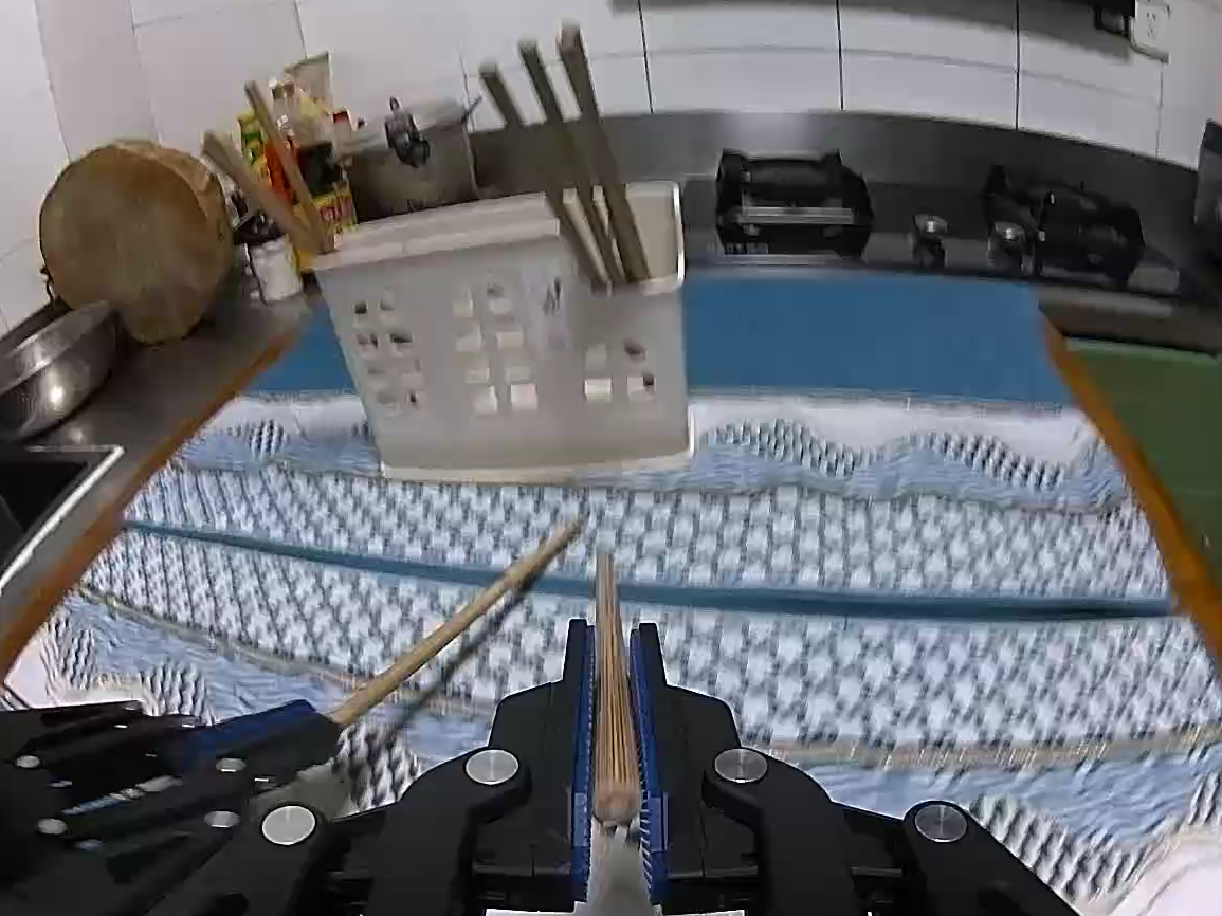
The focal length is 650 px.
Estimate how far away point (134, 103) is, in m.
0.644
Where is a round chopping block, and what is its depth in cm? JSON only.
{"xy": [130, 236], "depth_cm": 65.9}
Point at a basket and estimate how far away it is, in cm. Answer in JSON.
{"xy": [511, 352], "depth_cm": 32.3}
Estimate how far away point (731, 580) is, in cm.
29.1
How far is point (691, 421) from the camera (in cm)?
39.3
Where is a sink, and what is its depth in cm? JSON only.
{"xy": [46, 479], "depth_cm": 50.7}
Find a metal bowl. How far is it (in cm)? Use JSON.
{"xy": [46, 373], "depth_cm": 57.5}
